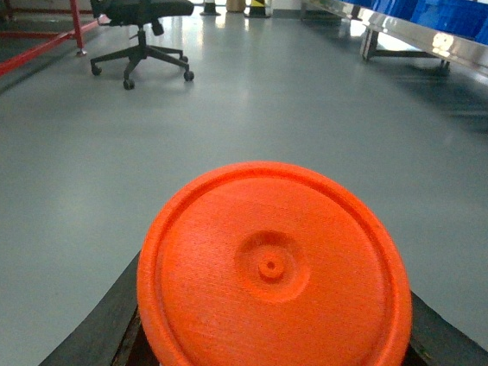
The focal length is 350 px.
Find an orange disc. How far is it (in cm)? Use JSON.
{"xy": [268, 267], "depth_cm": 6.4}
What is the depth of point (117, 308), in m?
0.068
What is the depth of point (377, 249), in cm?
6.6
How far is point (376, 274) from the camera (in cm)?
6.4
